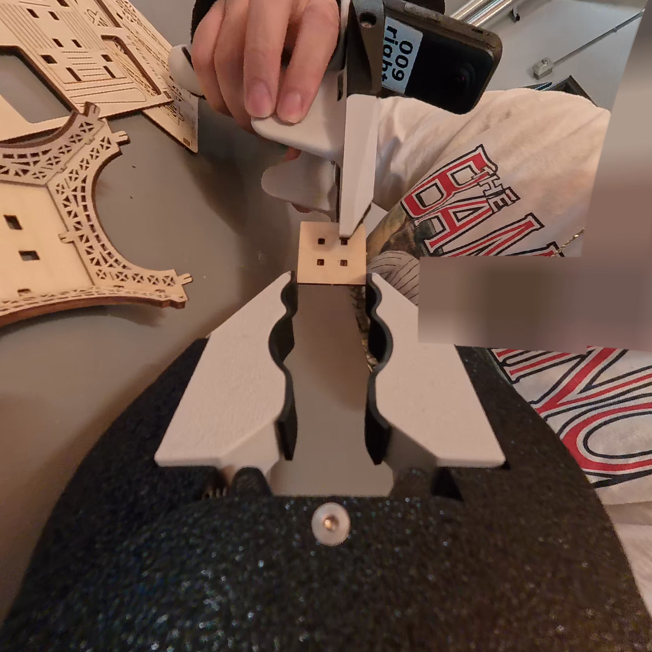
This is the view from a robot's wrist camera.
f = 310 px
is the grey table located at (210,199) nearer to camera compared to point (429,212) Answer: Yes.
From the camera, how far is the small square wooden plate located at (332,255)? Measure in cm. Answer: 14.5 cm.
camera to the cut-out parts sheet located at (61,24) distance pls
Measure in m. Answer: 0.137 m.
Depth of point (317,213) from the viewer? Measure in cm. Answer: 34.8 cm.
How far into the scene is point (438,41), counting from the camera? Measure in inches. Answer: 7.2 in.
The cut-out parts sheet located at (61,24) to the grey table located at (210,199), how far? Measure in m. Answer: 0.093 m.
